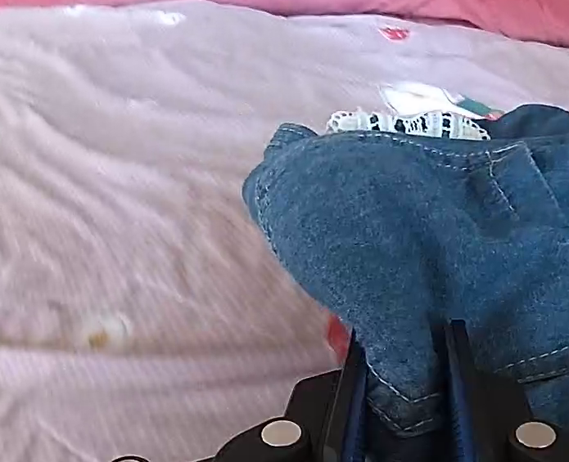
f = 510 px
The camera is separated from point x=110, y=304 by 11 inches.
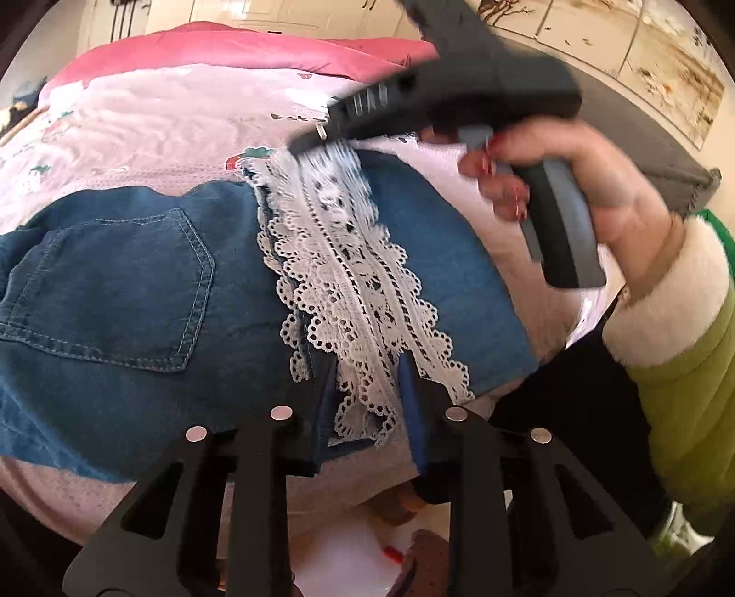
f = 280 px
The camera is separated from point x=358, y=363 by 5 inches.
